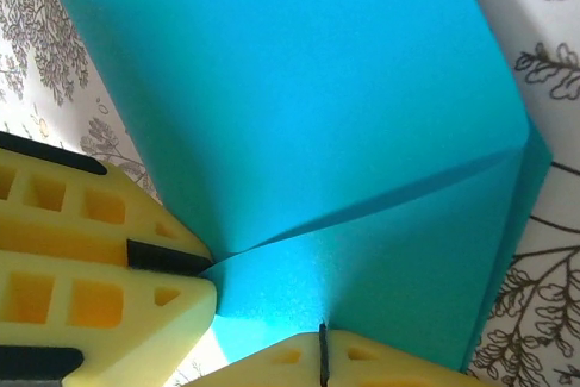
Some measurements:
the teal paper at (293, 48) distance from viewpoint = 7.8 centimetres
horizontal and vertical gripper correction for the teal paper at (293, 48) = Left by 0.5 centimetres, then up by 5.8 centimetres
